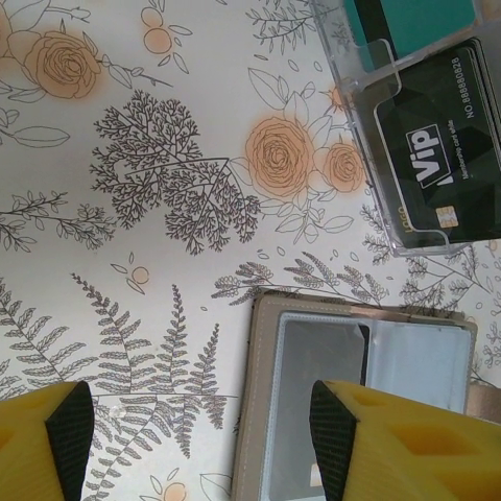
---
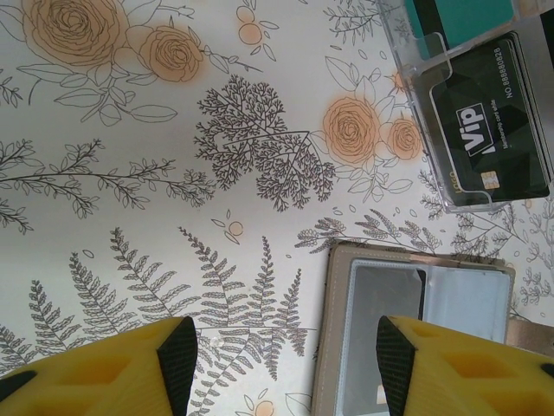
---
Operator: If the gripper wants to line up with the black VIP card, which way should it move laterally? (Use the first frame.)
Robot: Right
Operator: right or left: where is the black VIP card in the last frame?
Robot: Right
